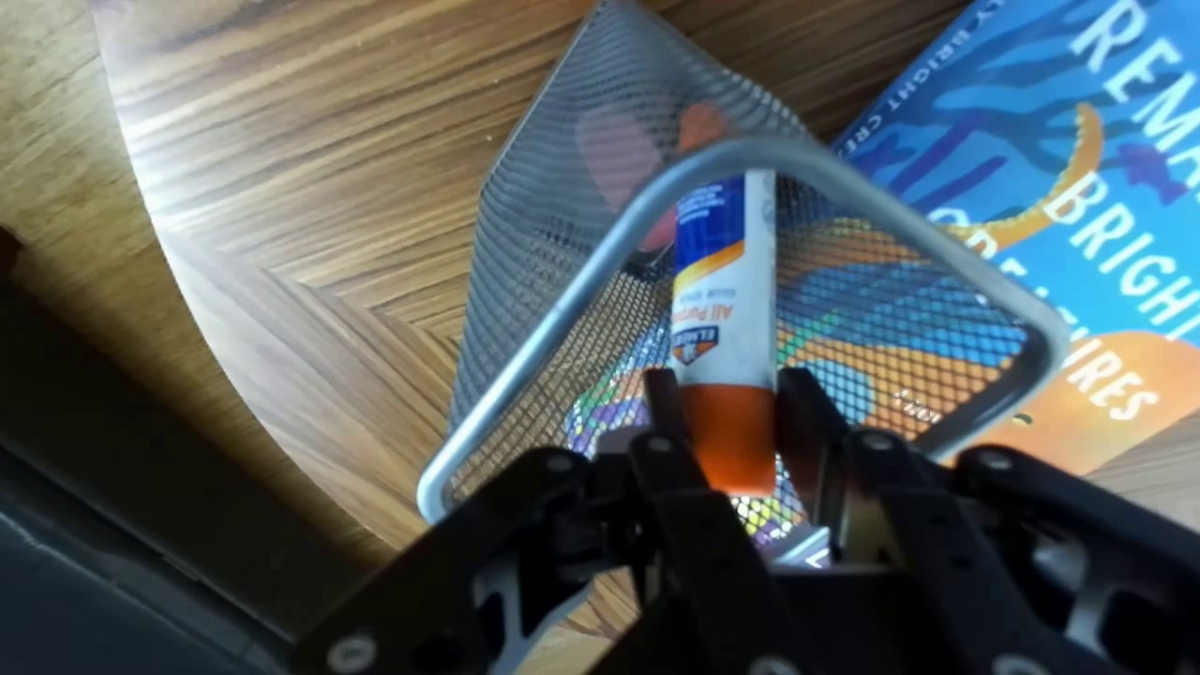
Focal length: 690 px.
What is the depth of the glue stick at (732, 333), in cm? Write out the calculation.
Physical size ~ 2.6 cm
Opposite edges: (670, 333), (775, 333)
Size in pixels = 775 - 670 = 105 px
Distance = focal length * physical size / size in pixels = 690 * 2.6 / 105 = 17.1 cm
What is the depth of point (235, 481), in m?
1.461
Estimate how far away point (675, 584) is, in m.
0.086
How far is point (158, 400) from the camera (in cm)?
139.0
